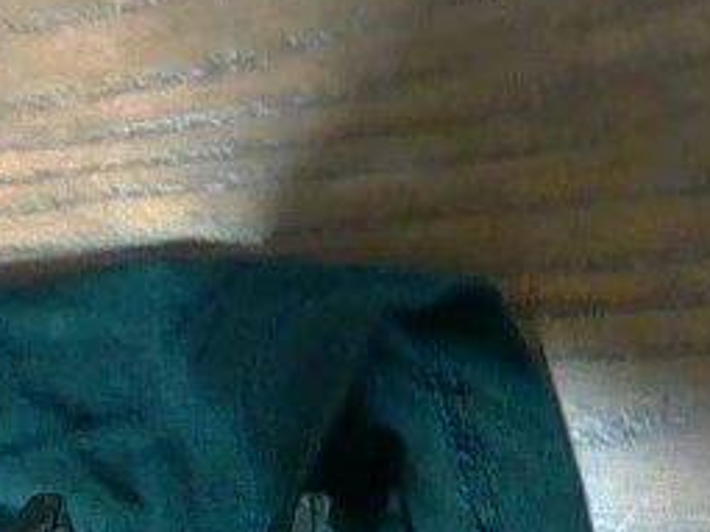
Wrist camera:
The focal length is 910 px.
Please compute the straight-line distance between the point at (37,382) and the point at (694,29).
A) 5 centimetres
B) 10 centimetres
B
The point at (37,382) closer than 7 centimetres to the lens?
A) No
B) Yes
A
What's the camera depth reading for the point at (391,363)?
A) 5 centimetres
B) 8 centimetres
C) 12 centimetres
C
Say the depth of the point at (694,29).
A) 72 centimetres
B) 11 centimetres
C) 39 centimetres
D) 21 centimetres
B
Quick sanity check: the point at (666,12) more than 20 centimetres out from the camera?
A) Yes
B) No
B
